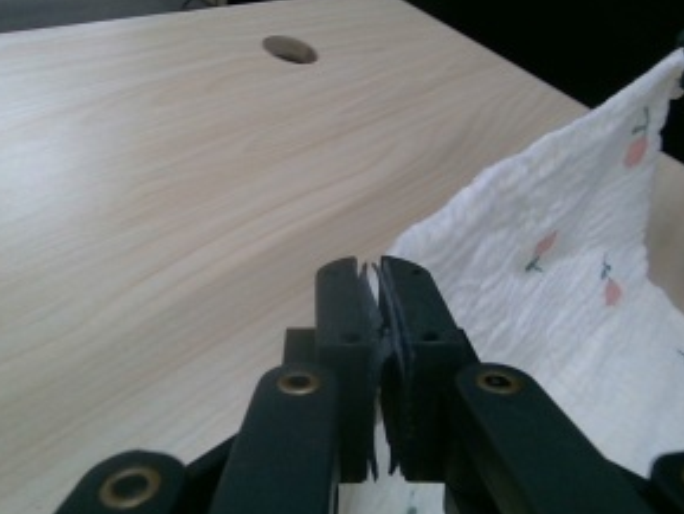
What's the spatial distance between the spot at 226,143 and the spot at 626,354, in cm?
26.5 centimeters

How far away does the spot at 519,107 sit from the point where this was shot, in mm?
506 millimeters

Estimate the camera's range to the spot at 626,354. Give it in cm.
28.4 centimeters

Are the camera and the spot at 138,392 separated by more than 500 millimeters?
No

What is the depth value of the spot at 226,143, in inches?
12.9 inches

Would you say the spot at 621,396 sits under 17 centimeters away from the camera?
No

